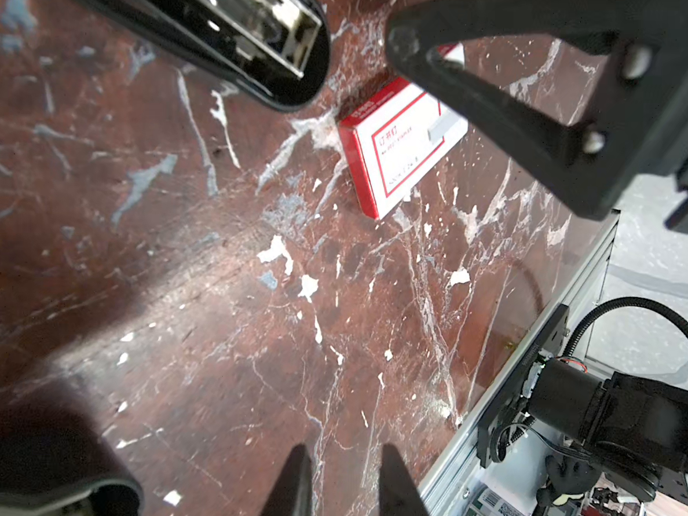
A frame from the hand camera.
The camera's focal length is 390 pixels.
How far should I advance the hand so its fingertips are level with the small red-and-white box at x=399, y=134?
94 mm
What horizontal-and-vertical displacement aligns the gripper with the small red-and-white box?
right by 23 mm, up by 55 mm
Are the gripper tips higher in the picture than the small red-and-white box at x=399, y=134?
no
